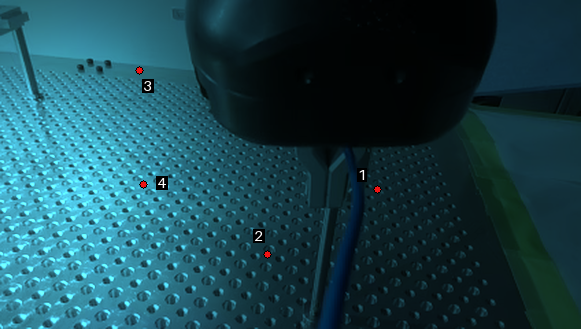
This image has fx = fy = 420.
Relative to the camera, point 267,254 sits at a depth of 0.33 metres.
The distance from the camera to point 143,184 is 0.40 metres.
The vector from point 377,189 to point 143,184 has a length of 0.23 metres.
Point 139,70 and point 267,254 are 0.46 metres apart.
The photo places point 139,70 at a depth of 0.66 metres.
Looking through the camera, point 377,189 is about 0.43 metres away.
